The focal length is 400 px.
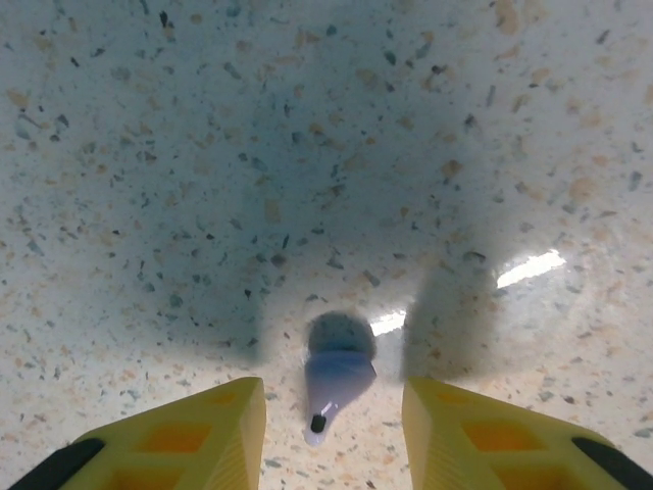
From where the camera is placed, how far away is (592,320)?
86 millimetres

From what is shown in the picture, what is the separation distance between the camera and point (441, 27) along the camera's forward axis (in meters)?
0.067

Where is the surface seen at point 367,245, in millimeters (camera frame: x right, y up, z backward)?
(8, 1, -85)

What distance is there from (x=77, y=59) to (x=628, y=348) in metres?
0.129

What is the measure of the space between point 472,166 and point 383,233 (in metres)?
0.022

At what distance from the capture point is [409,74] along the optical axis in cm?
7.0

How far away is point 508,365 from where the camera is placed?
9.3cm

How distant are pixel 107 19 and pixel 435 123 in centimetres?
6.3

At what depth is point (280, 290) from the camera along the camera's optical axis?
9.2 cm

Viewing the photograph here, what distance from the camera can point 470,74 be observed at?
0.069 metres

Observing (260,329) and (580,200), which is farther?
(260,329)

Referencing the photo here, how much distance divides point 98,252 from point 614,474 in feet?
0.347

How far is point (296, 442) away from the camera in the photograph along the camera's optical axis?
11.2 cm

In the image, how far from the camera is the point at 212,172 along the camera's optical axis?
3.23 inches

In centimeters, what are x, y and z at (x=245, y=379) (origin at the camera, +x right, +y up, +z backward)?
(-1.8, -2.9, -8.8)

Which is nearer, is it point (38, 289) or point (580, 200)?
point (580, 200)

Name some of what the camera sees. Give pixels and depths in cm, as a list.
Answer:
- lilac earbud (334, 375): 8.8 cm
- table (153, 153): 8.2 cm
